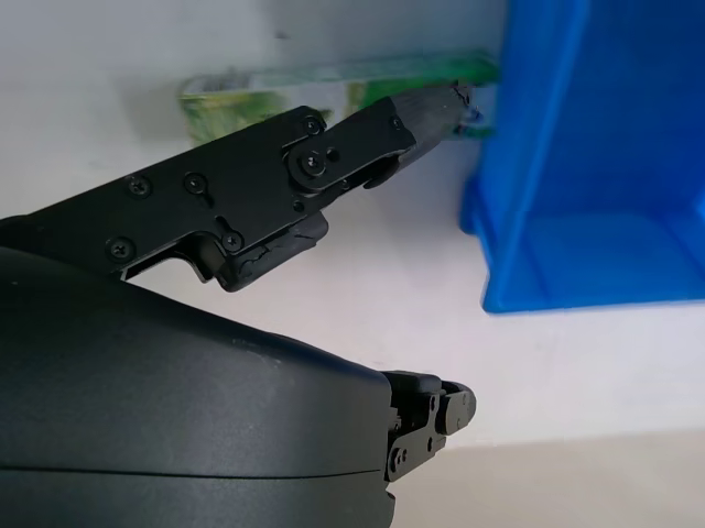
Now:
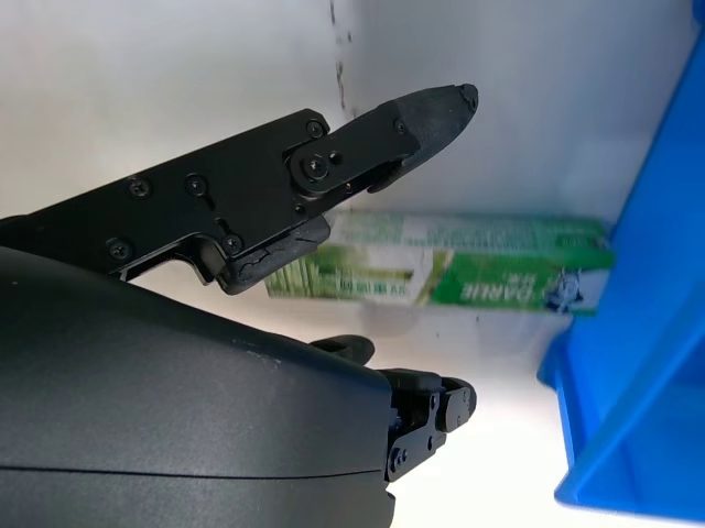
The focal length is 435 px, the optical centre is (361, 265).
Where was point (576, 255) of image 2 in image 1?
[468, 72]
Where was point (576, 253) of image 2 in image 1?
[468, 69]
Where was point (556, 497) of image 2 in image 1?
[484, 308]
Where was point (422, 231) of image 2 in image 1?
[334, 71]
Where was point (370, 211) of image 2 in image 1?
[285, 67]
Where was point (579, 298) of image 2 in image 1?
[479, 116]
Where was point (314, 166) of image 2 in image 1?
moved
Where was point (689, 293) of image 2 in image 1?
[547, 52]
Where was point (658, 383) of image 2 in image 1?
[538, 146]
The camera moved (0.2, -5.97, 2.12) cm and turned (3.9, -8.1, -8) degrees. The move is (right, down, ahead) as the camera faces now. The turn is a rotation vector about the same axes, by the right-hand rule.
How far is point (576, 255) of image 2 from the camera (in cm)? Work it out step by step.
In image 1: (468, 72)
Lens distortion: small
Without the rotation = (468, 72) rotated by (-3.9, 8.1, 8) degrees = (557, 119)
Shift in y = 119 - 255 = -136 px
Pixels from centre = 119 - 265 = -146 px
Depth = (focal length · move down - pixels from centre · move ahead) / shift = (435 · (-5.97) - (-146) · 2.12) / (-136) = (-2596.95 - (-309.52)) / (-136) = -2287.43 / (-136) = 16.8 cm
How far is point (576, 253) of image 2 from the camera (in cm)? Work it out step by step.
In image 1: (468, 69)
Lens distortion: small
Without the rotation = (468, 69) rotated by (-3.9, 8.1, 8) degrees = (557, 116)
Shift in y = 116 - 253 = -137 px
Pixels from centre = 116 - 265 = -149 px
Depth = (focal length · move down - pixels from centre · move ahead) / shift = (435 · (-5.97) - (-149) · 2.12) / (-137) = (-2596.95 - (-315.88)) / (-137) = -2281.07 / (-137) = 16.7 cm
